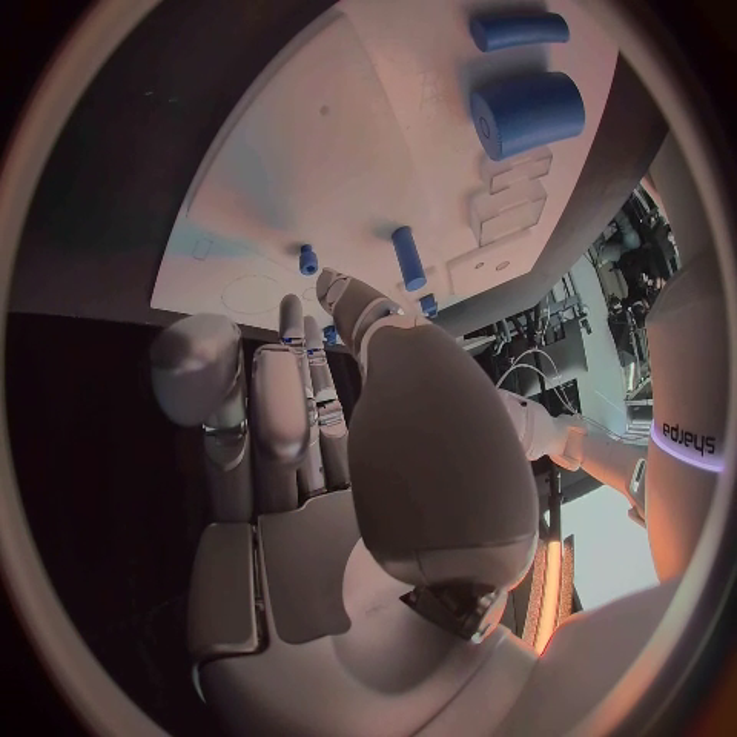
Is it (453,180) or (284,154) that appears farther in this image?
(453,180)

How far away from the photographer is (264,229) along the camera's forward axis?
0.122 m

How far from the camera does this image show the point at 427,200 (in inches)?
5.39

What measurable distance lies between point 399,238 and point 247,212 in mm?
107

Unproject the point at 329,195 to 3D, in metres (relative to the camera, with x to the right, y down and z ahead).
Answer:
(-0.022, -0.091, 0.117)

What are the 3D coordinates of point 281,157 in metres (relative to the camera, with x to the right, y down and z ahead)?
(-0.044, -0.091, 0.084)

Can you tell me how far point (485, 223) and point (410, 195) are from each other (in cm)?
6.9

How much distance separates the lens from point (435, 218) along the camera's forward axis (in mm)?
157

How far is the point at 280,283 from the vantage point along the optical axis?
0.184 meters

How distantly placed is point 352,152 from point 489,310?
540mm

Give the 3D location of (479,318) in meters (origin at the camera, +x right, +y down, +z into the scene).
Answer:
(0.349, -0.118, 0.552)

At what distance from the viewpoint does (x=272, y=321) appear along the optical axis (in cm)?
24.9

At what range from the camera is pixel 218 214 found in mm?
97

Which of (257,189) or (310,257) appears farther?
(310,257)

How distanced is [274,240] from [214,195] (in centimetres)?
5.2

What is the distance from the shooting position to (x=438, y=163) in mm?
107

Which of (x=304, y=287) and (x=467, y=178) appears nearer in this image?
(x=467, y=178)

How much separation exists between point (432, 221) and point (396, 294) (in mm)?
114

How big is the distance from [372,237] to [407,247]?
4.1 centimetres

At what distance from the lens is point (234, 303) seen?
0.186 metres

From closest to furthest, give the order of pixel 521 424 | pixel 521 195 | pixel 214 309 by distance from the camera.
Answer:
pixel 521 195
pixel 214 309
pixel 521 424

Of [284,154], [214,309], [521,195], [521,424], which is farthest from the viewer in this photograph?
[521,424]

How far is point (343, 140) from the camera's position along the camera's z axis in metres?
0.086
